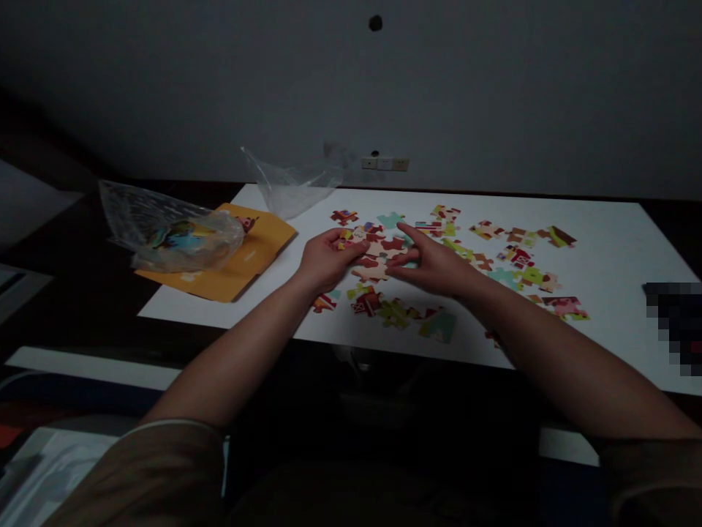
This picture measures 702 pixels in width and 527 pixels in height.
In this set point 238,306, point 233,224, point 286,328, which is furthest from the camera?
point 238,306

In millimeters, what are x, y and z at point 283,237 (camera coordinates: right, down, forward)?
(-130, -66, 439)

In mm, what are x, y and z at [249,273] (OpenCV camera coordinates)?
(-172, 23, 388)

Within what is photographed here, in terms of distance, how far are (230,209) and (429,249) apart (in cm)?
38.6

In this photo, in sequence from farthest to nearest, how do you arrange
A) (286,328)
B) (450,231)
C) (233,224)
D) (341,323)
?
(450,231)
(341,323)
(286,328)
(233,224)

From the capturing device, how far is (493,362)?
0.309m

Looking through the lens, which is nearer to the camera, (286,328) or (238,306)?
(286,328)

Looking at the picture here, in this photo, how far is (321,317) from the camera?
36.3 cm

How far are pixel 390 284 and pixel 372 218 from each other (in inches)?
7.89

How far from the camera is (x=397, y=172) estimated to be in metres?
1.258

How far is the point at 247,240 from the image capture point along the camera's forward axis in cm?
39.7

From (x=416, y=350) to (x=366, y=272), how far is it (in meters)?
0.171

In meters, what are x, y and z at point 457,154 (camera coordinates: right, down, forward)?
(0.553, -0.747, 1.142)

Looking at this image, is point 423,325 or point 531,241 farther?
point 531,241

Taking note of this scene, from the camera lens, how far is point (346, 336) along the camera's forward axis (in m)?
0.343

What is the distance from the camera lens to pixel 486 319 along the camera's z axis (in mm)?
314

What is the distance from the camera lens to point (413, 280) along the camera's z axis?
348 millimetres

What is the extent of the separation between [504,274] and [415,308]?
175 mm

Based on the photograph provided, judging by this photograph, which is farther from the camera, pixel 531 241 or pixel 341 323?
pixel 531 241

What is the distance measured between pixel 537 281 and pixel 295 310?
0.391 metres

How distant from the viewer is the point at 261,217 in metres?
0.426

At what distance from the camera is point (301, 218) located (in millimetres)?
503

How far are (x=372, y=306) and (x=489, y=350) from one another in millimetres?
182
